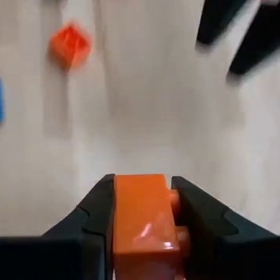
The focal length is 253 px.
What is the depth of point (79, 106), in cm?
26.3
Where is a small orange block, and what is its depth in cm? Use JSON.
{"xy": [70, 43], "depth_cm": 25.4}
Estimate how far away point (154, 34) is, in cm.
32.0
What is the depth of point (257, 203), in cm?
31.3
